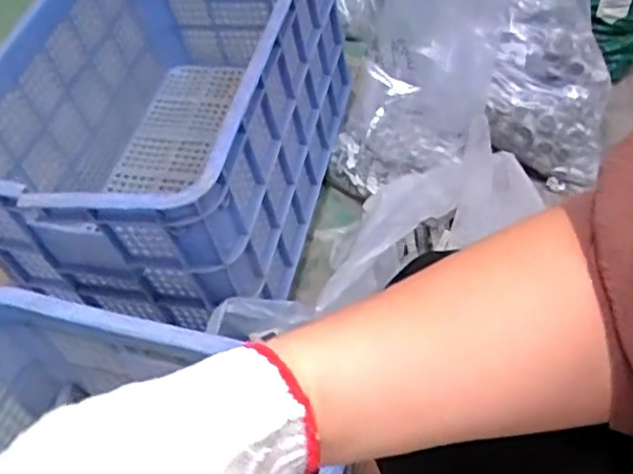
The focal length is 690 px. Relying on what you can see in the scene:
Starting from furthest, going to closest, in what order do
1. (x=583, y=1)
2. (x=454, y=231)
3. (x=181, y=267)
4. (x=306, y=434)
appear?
(x=583, y=1), (x=454, y=231), (x=181, y=267), (x=306, y=434)

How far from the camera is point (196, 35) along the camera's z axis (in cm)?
106.6

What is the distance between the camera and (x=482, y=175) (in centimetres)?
78.7

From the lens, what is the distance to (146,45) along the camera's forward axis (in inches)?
40.71

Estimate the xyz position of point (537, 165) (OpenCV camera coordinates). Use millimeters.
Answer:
(310, -101, 965)

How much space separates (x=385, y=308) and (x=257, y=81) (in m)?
0.456

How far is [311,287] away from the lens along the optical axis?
0.897 metres

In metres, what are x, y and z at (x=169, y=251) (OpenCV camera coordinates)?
(-0.146, 0.014, 0.686)

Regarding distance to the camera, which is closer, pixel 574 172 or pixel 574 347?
pixel 574 347

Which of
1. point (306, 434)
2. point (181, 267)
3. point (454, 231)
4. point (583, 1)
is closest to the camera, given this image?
point (306, 434)

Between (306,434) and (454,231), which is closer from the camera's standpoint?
(306,434)

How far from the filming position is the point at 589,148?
3.141 ft

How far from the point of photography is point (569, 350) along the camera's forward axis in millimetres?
279

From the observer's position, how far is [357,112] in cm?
96.5

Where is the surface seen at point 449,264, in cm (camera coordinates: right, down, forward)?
(5.8, 1.2, 30.3)

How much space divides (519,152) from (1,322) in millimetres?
688

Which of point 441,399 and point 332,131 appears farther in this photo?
point 332,131

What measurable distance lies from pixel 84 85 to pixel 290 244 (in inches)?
14.56

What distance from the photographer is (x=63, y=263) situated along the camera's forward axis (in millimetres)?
765

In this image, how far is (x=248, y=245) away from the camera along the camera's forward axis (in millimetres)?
734

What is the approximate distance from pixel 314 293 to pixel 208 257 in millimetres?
238

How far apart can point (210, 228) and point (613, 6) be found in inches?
28.46

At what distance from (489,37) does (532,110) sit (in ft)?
0.377
